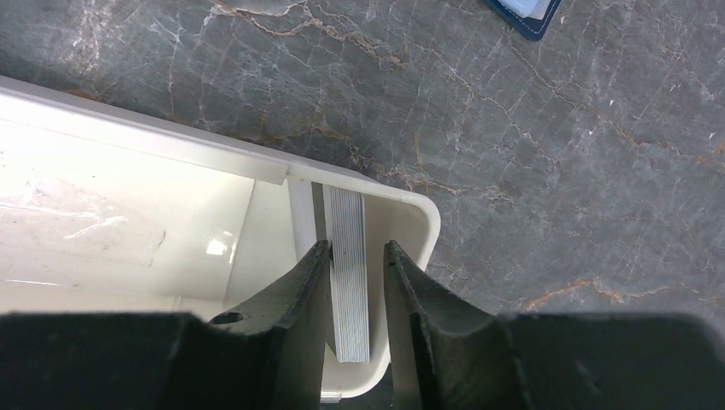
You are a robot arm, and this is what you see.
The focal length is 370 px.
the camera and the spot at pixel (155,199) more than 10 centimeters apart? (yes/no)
Yes
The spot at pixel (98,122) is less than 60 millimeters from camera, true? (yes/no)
No
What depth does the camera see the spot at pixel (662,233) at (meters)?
About 0.314 meters from the camera.
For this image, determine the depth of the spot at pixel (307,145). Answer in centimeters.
18.6 centimeters, roughly.
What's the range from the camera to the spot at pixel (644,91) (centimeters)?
It's about 25.3 centimeters away.
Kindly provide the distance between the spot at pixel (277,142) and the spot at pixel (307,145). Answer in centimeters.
I'd say 1.5 centimeters.
